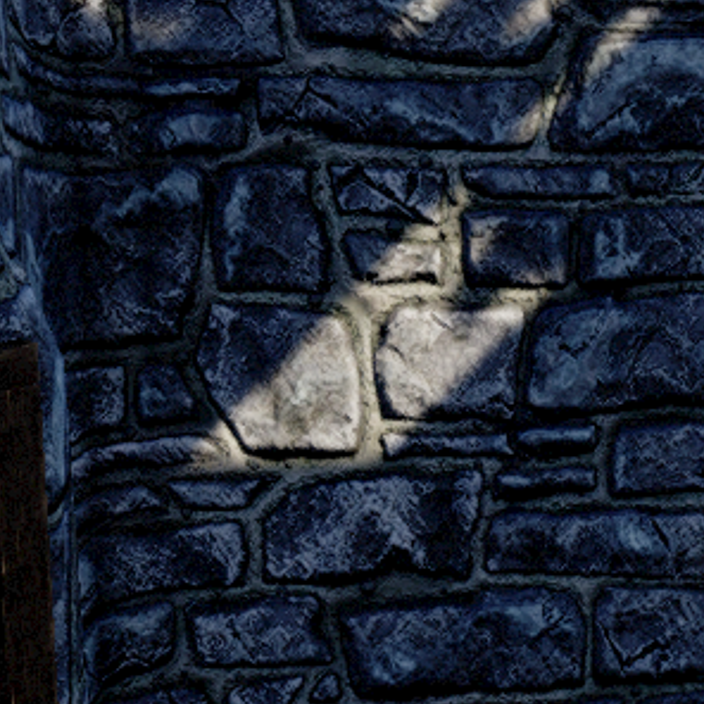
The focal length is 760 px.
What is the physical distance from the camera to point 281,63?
11.2 feet

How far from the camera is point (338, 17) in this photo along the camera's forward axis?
343 cm

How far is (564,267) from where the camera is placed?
384cm

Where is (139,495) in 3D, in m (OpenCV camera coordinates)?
(-1.05, 0.70, 3.66)

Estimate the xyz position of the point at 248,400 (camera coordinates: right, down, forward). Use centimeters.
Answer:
(-52, 23, 370)

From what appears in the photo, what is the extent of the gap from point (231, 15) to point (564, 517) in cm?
297

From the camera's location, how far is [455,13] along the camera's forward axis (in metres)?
3.51

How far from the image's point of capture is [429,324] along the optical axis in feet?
12.4

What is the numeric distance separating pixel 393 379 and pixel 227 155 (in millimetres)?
1347

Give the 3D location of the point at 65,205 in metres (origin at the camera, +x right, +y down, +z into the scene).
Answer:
(-1.25, -0.64, 3.16)

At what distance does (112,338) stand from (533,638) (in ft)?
8.83

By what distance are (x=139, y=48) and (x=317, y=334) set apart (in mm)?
1555

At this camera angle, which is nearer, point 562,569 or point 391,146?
point 391,146

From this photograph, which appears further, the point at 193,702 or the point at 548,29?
the point at 193,702

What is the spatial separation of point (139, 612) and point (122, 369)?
1.24 metres

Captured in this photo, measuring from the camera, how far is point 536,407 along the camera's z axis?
13.0 ft

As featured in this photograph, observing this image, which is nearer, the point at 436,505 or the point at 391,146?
the point at 391,146

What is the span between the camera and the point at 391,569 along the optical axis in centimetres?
400

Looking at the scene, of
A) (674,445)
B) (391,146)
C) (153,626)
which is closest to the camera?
(391,146)

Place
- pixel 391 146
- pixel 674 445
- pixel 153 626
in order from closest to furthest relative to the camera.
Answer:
pixel 391 146, pixel 153 626, pixel 674 445

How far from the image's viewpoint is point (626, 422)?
4.06 metres

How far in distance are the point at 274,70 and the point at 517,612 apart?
300 cm

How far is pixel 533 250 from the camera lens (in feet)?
12.5
